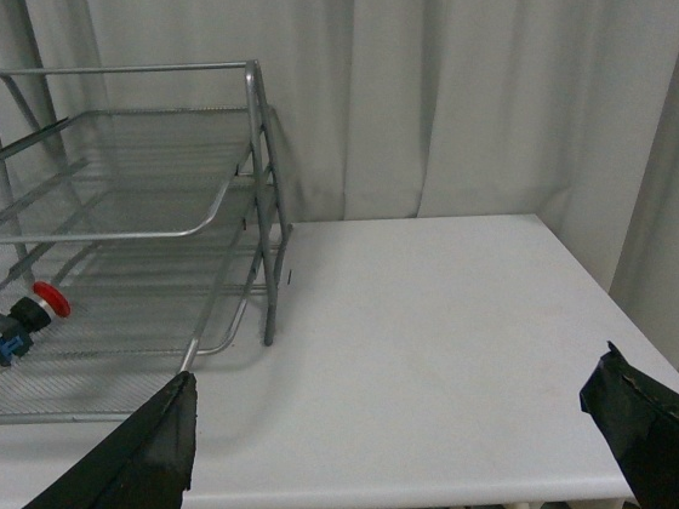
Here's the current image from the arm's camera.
Question: What distance separates the spot at x=549, y=121 from the camera? Give it in centimeters.
Answer: 68.9 cm

Question: Estimate the distance that separates the spot at x=278, y=376 and the spot at x=186, y=32. Give it in centimeters.
Answer: 43.7 cm

Question: Would you say the spot at x=66, y=103 is behind the spot at x=278, y=376, depth-wise, from the camera's view?
Answer: Yes

Question: Distance between the spot at x=66, y=103 and the spot at x=618, y=163 please
Give it in centimeters.
Answer: 74.1 cm

